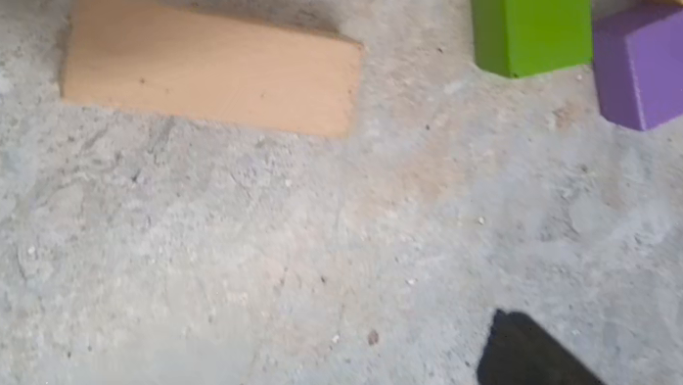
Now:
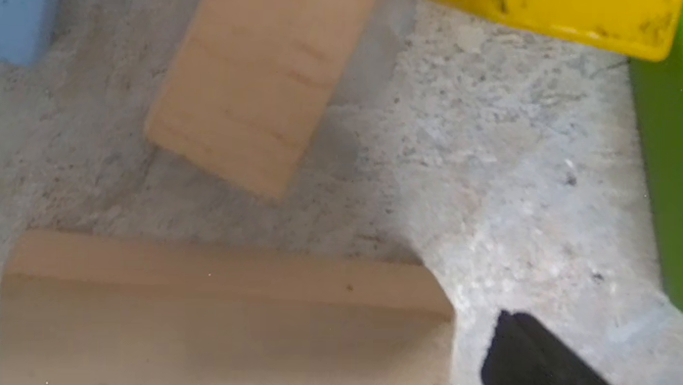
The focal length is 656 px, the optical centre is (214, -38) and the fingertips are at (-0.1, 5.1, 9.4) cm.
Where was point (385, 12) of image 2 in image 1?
out of view
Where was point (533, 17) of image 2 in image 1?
out of view
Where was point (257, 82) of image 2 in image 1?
out of view
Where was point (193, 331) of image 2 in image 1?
[206, 41]
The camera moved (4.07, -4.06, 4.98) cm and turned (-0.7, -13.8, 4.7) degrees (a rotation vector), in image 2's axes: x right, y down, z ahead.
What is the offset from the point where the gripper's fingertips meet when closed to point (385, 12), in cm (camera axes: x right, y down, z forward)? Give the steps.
Match in image 1: out of view, so can't triangulate
Estimated depth ≈ 11.9 cm
Right of the camera = (x - centre x) * depth / focal length = (385 - 214) * 11.9 / 656 = 3.1 cm
Down from the camera = (y - centre y) * depth / focal length = (12 - (-38)) * 11.9 / 656 = 0.9 cm
Offset = (right, down, depth) - fingertips = (3.1, 0.9, 11.9) - (-0.1, 5.1, 9.4) = (3.2, -4.2, 2.5) cm
Between the fingers? no
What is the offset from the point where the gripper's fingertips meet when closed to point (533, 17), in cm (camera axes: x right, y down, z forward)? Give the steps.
Match in image 1: out of view, so can't triangulate
Estimated depth ≈ 9.1 cm
Right of the camera = (x - centre x) * depth / focal length = (533 - 214) * 9.1 / 656 = 4.4 cm
Down from the camera = (y - centre y) * depth / focal length = (17 - (-38)) * 9.1 / 656 = 0.8 cm
Offset = (right, down, depth) - fingertips = (4.4, 0.8, 9.1) - (-0.1, 5.1, 9.4) = (4.5, -4.3, -0.3) cm
Between the fingers? no
